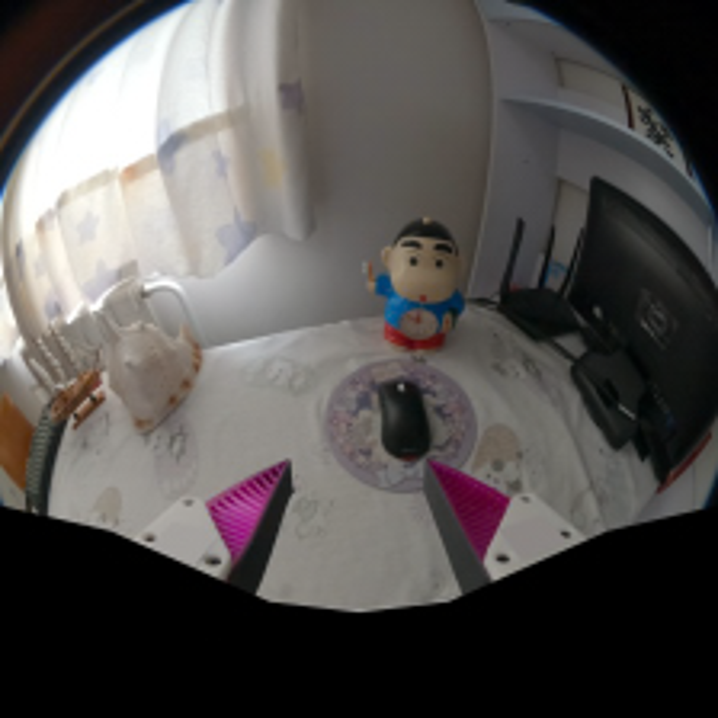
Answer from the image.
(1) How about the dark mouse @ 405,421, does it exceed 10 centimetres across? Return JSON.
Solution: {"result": false}
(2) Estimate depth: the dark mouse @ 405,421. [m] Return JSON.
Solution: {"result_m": 0.362}
